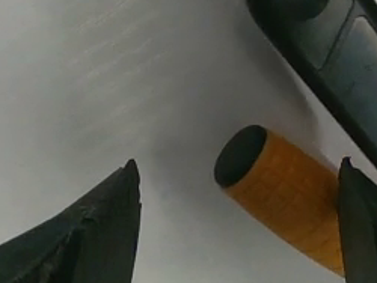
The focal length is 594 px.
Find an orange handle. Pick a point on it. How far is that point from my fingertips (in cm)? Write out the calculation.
Where the fingertips would meet: at (238, 180), depth ≈ 14.9 cm
Orange handle: at (288, 199), depth ≈ 15.5 cm
Forward = object depth - fingertip depth = 15.5 - 14.9 = 0.6 cm
Right of the fingertips ≈ 1.3 cm
Down from the fingertips ≈ 0.6 cm
Distance = √(forward² + right² + down²) = √(0.6² + 1.3² + 0.6²) = 1.6 cm
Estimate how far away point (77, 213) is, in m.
0.112
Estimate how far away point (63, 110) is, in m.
0.157
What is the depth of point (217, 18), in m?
0.151
